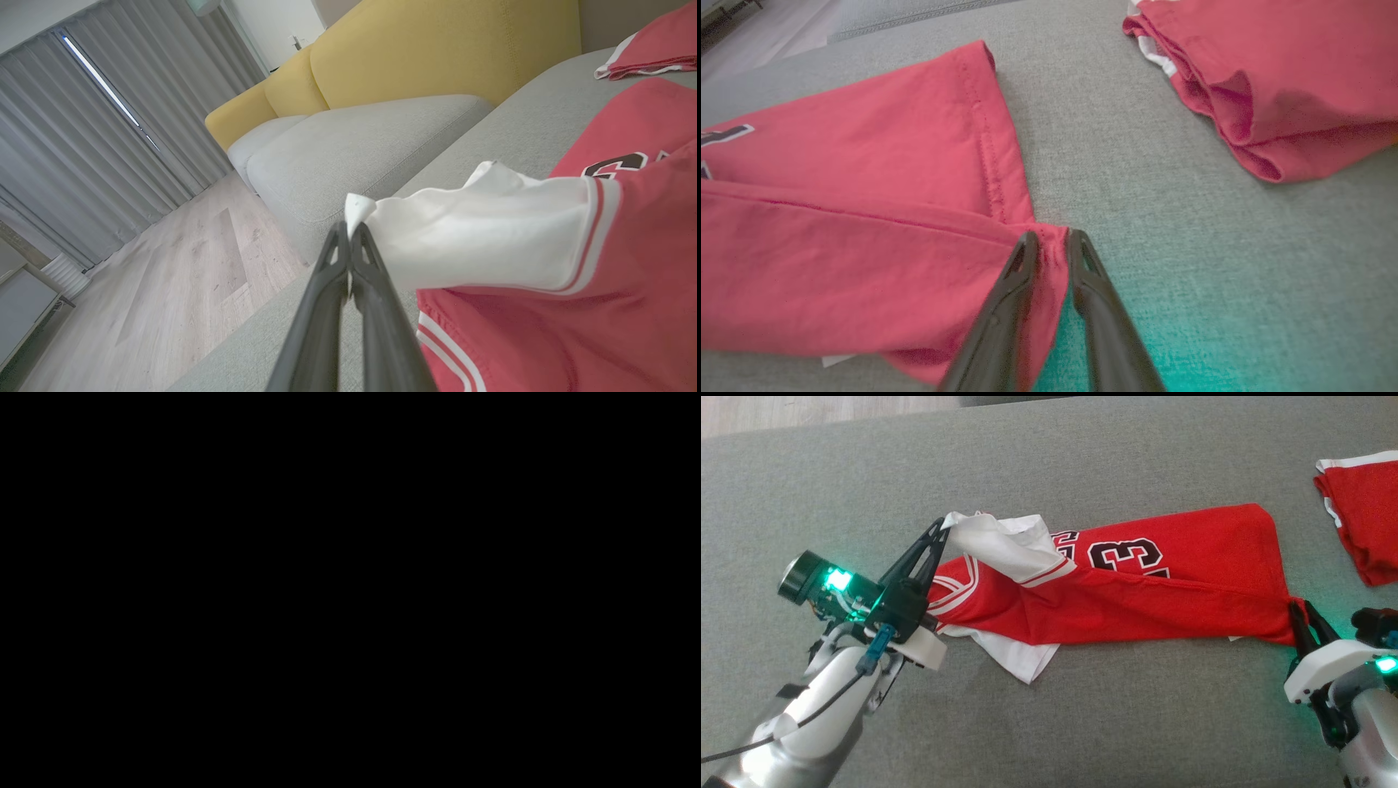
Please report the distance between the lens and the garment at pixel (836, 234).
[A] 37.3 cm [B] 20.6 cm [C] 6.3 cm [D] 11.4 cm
[D]

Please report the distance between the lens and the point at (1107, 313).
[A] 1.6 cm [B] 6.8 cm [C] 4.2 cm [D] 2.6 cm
[B]

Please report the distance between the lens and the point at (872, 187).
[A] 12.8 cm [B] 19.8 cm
[A]

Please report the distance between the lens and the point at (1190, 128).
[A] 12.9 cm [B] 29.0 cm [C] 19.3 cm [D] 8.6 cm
[A]

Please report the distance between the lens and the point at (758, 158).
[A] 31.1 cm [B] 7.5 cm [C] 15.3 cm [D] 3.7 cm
[C]

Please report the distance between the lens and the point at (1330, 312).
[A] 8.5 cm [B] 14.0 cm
[A]

